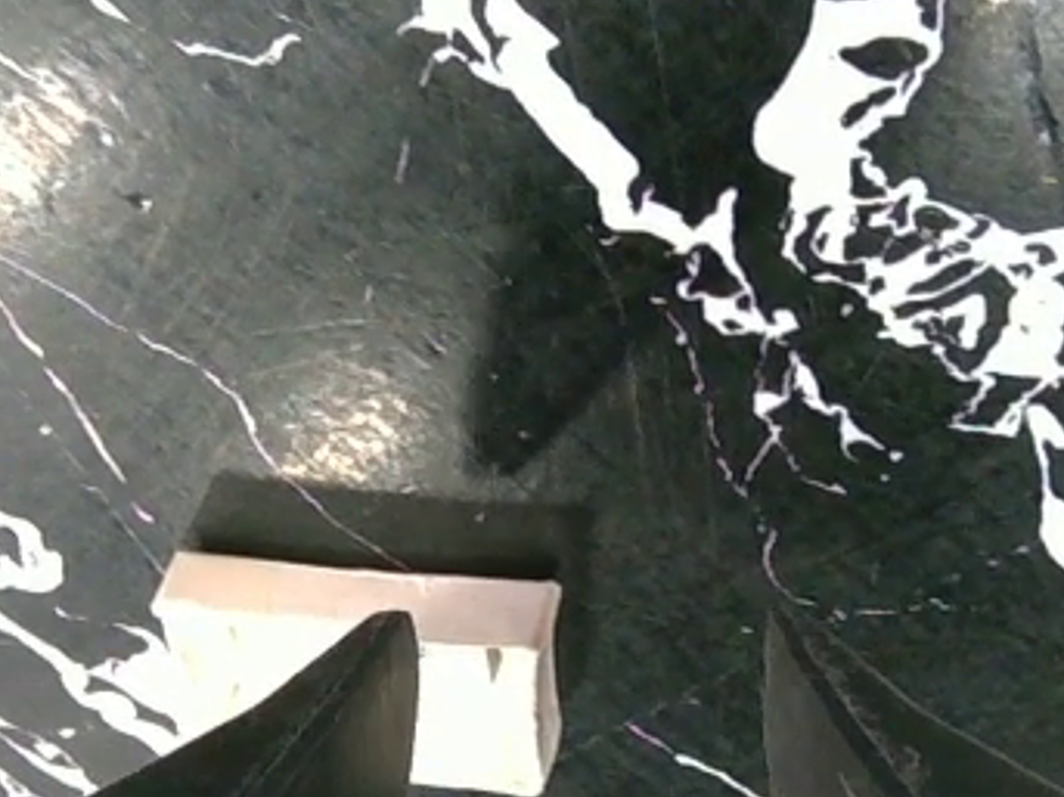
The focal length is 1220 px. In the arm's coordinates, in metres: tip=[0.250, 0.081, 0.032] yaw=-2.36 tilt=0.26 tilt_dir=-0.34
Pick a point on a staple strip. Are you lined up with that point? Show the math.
Staple strip: at (479, 699)
Spot straight below the gripper: (607, 541)
Offset right in the picture ≈ -0.015 m
Offset up in the picture ≈ -0.016 m
Picture right, in the arm's axes = (cos(yaw), sin(yaw)) = (cos(-2.36), sin(-2.36)) = (-0.710, -0.704)
Picture up, in the arm's axes = (-sin(yaw), cos(yaw)) = (0.704, -0.710)
Move = offset right × picture right + offset up × picture up = -0.015 × (-0.710, -0.704) + (-0.016) × (0.704, -0.710) = (-0.001, 0.022) m
New position = tip + move = (0.250, 0.081) + (-0.001, 0.022) = (0.249, 0.103) m
Length of the move = √((-0.001)² + 0.022²) = 0.022 m
Lined up (within 0.02 m)? 0.022 ≥ 0.02, so no
